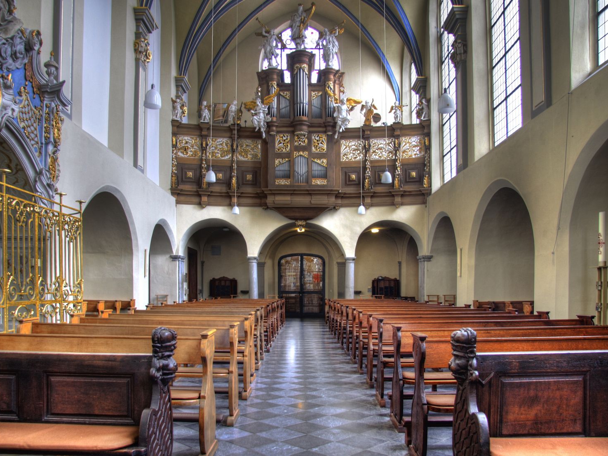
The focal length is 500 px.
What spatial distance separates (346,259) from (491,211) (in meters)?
7.31

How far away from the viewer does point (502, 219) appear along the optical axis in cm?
1265

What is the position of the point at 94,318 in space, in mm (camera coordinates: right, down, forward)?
(-2976, 1283, 7087)

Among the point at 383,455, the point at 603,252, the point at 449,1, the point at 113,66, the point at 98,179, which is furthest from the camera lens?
the point at 449,1

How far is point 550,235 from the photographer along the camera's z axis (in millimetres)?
8756

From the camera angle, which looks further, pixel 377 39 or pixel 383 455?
pixel 377 39

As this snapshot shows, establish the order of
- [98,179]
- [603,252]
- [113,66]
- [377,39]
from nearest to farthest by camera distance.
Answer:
[603,252]
[98,179]
[113,66]
[377,39]

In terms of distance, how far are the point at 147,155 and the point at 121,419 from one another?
12.9 m

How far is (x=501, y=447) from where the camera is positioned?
3003 mm

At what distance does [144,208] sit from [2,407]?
36.1ft

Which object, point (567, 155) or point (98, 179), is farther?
point (98, 179)

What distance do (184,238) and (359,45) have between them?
10.9m

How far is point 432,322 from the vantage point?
670 centimetres

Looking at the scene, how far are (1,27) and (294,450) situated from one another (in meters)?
6.62

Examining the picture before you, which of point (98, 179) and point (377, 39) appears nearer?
point (98, 179)

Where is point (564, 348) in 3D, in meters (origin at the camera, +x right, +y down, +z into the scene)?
(2.31, 1.07, 4.44)

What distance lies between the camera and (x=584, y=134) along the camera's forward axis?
7.63 m

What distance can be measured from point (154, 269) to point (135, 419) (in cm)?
1501

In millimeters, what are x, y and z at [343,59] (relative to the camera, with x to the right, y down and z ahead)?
(1678, -7236, 21421)

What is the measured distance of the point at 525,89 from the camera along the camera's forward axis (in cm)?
1012

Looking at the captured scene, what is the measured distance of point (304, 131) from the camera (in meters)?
18.0

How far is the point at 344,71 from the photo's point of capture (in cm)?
2164

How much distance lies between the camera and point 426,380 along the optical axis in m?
5.13
